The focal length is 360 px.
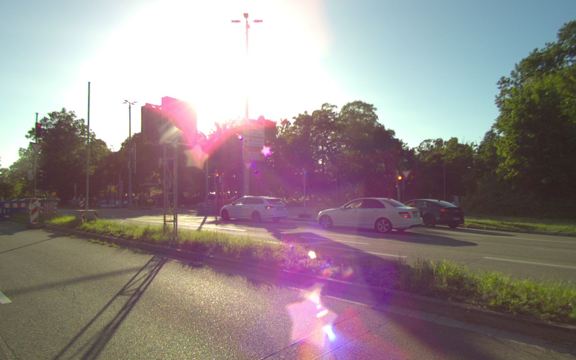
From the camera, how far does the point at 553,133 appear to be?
77.3ft

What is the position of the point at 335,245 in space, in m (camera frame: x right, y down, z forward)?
(1.35, 1.83, 10.33)

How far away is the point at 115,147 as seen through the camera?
64.6 meters

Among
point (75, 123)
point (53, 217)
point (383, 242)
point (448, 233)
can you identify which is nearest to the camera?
point (383, 242)

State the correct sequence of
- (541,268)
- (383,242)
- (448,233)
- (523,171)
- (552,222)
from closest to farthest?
(541,268) → (383,242) → (448,233) → (552,222) → (523,171)

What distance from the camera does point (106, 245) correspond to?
33.3 feet

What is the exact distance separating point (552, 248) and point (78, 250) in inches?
529

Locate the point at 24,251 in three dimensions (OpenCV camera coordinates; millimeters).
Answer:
(-7110, 1860, 9131)

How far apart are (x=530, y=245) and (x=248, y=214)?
41.8 feet

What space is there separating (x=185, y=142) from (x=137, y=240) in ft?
9.95

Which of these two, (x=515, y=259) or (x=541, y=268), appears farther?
(x=515, y=259)

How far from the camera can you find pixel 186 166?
63.4m

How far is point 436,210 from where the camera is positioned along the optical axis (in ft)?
59.7

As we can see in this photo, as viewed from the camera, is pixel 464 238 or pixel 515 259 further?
pixel 464 238

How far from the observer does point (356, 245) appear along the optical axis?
10349mm

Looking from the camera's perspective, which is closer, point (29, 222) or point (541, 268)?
point (541, 268)

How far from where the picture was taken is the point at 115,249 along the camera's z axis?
9520 mm

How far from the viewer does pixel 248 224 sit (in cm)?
1835

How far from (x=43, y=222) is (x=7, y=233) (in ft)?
9.38

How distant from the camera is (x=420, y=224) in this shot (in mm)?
14365

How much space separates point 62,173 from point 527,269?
239ft

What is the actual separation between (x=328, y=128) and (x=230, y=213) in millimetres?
51463

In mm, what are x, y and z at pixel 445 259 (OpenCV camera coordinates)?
(3570, 1749, 8341)
